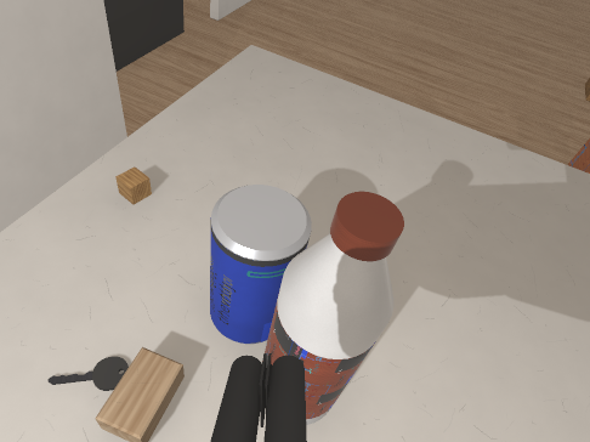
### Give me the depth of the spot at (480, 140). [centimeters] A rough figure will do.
60 cm

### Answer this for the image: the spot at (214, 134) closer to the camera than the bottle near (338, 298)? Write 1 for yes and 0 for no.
0

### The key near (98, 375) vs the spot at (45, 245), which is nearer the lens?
The key near (98, 375)

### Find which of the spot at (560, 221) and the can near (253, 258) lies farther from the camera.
The spot at (560, 221)

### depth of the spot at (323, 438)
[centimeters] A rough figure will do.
30 cm

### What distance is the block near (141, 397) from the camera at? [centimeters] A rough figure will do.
28 cm

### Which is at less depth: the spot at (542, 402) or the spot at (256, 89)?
The spot at (542, 402)

